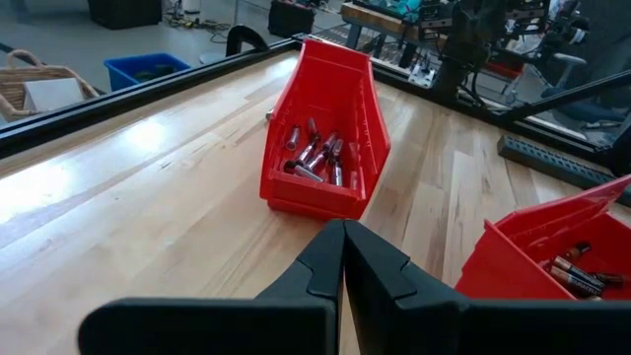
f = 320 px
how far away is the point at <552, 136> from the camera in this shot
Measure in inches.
25.9 inches
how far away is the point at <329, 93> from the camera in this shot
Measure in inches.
19.9 inches
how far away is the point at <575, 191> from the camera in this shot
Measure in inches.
20.4 inches
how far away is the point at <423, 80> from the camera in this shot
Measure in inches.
29.0 inches
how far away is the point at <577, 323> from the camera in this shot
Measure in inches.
1.4 inches
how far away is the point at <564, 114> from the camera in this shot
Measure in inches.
105.8 inches
